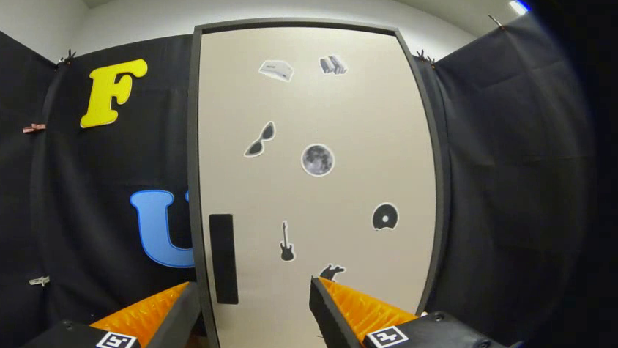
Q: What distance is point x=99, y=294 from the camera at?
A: Estimated at 52.7 cm.
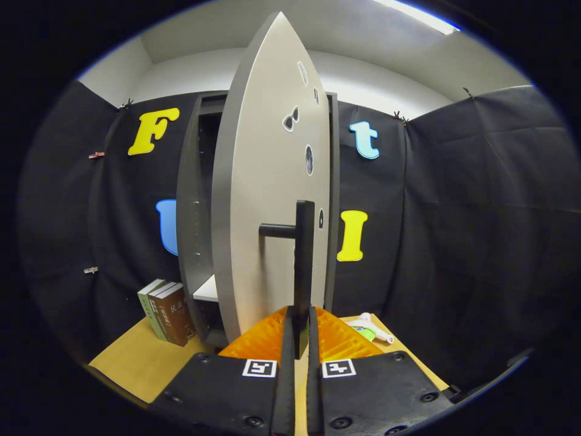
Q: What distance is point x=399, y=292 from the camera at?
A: Estimated at 104.7 cm.
